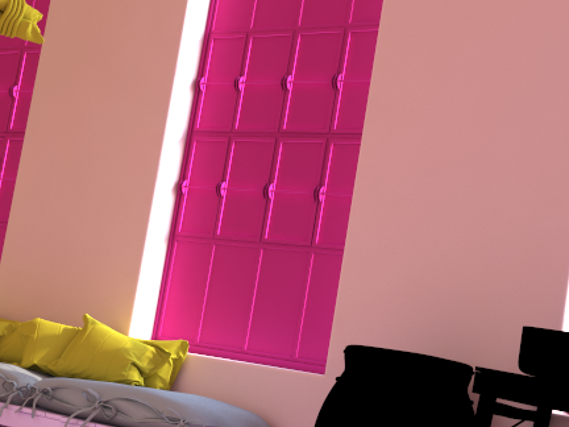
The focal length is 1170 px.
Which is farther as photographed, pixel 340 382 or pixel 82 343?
pixel 82 343

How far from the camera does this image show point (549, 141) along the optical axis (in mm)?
5242

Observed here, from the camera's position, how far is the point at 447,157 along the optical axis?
5483 millimetres

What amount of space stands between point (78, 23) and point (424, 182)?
257 cm

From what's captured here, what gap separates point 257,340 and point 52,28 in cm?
241

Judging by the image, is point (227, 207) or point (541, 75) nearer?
point (541, 75)

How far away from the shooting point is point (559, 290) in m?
5.08

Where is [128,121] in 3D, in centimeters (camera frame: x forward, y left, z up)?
(657, 88, 52)

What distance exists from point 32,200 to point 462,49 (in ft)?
9.00

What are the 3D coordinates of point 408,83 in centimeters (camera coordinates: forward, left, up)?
(567, -59, 62)

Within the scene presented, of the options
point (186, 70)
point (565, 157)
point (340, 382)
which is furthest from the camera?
point (186, 70)

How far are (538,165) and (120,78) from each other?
2553mm

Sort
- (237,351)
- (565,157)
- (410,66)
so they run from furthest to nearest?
(237,351)
(410,66)
(565,157)

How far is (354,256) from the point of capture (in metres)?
5.63

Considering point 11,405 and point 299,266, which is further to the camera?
point 299,266

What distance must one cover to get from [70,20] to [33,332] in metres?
2.06

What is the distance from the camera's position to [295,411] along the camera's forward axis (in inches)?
221

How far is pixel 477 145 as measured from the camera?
5.42 m

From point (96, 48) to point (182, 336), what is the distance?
5.91 ft

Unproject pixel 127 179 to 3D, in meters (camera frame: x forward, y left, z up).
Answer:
(6.48, 0.88, 0.19)

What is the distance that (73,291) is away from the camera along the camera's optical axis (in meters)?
6.52

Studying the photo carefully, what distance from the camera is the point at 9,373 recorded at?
5650 millimetres

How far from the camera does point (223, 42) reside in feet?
21.7
